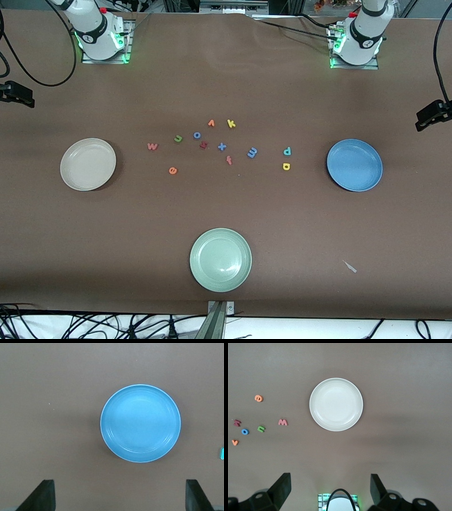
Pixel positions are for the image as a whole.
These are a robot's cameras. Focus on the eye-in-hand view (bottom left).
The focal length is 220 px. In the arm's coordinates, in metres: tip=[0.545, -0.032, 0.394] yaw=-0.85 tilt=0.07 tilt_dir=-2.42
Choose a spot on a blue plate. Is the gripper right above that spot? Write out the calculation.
Blue plate: at (140, 423)
Spot straight below the gripper: (130, 400)
Offset right in the picture ≈ 0.023 m
Offset up in the picture ≈ -0.057 m
Picture right, in the arm's axes = (cos(yaw), sin(yaw)) = (cos(-0.85), sin(-0.85)) = (0.660, -0.751)
Picture up, in the arm's axes = (-sin(yaw), cos(yaw)) = (0.751, 0.660)
Move = offset right × picture right + offset up × picture up = 0.023 × (0.660, -0.751) + (-0.057) × (0.751, 0.660) = (-0.028, -0.055) m
Target = tip + move = (0.545, -0.032) + (-0.028, -0.055) = (0.517, -0.087) m
Length of the move = √((-0.028)² + (-0.055)²) = 0.062 m
Lined up (within 0.02 m)? 0.062 ≥ 0.02, so no
